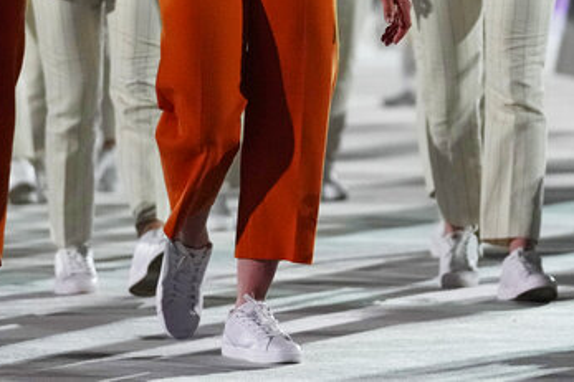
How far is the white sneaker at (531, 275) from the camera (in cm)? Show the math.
Edges: (497, 286), (557, 286)
Actual span parallel to the image plane ≈ 14.8 cm
Apparent span = 557 - 497 = 60 px
Focal length ≈ 5810 px
Depth = focal length * actual span / apparent span = 5810 * 14.8 / 60 = 1433.1 cm
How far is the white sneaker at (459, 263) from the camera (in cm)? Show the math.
Edges: (456, 229), (456, 289)
Actual span parallel to the image plane ≈ 15.2 cm
Apparent span = 289 - 229 = 60 px
Depth = focal length * actual span / apparent span = 5810 * 15.2 / 60 = 1471.9 cm
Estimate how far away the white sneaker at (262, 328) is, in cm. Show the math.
Edges: (220, 348), (300, 349)
Actual span parallel to the image plane ≈ 17.4 cm
Apparent span = sqrt((300 - 220)^2 + (349 - 348)^2) = 80 px
Depth = focal length * actual span / apparent span = 5810 * 17.4 / 80 = 1263.7 cm
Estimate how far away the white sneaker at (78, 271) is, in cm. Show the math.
Edges: (75, 247), (75, 296)
Actual span parallel to the image plane ≈ 12.2 cm
Apparent span = 296 - 247 = 49 px
Depth = focal length * actual span / apparent span = 5810 * 12.2 / 49 = 1446.6 cm
